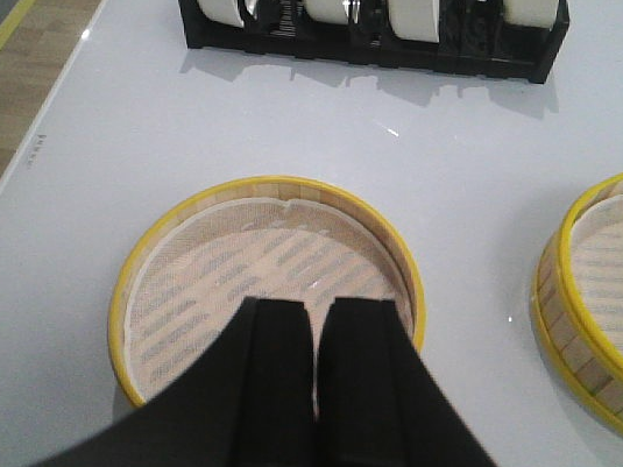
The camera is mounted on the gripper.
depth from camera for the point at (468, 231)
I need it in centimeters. roughly 50.9 centimeters
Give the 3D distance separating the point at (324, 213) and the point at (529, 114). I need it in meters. roughly 0.270 meters
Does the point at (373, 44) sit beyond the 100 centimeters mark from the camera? no
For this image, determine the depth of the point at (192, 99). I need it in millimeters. roughly 599 millimeters
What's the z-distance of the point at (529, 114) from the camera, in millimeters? roughly 591 millimeters
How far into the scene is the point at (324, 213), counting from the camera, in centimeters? roughly 47.1 centimeters
